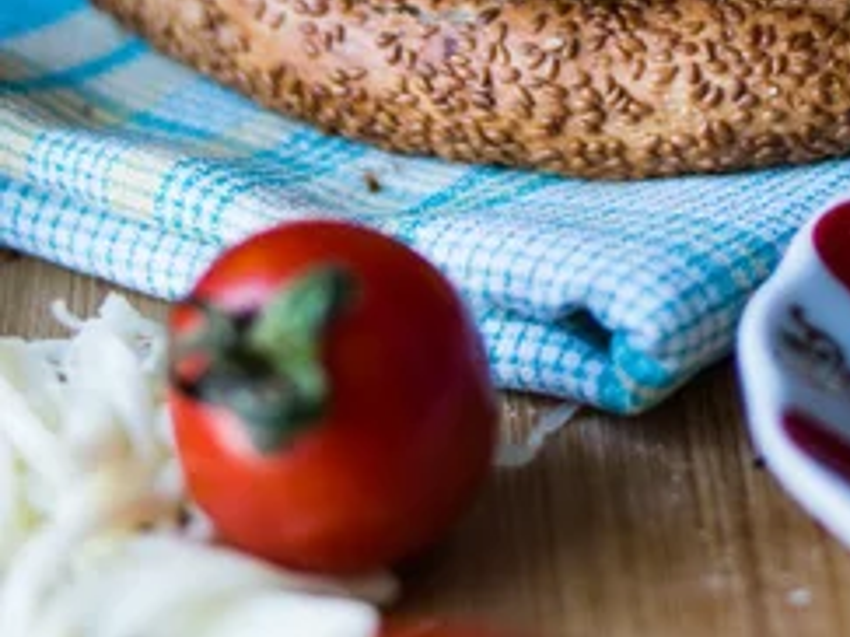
the red tomato near (330, 397) camera distance = 41.3 centimeters
farthest of the surface at (274, 393) and the surface at (571, 12) = the surface at (571, 12)
estimated 3D distance, the red tomato near (330, 397) to the surface at (274, 393) = 0.5 centimeters
depth to the surface at (362, 446) = 41.3 centimeters
the surface at (746, 236) depth value = 47.7 centimeters
